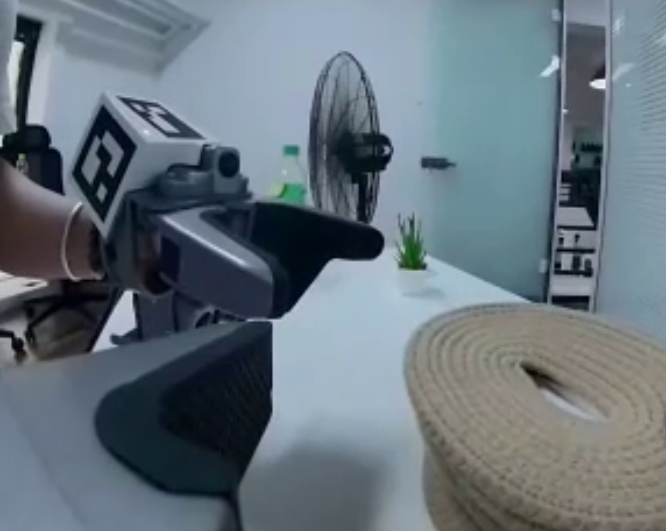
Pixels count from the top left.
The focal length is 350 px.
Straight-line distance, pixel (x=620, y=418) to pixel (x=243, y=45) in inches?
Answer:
Best guess: 117.6 inches.
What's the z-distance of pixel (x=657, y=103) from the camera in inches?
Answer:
Pixel (x=657, y=103) sits about 26.1 inches away.
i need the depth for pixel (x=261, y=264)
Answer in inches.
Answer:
Around 6.4 inches.
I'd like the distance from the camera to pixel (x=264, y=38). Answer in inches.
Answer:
Around 93.2 inches.
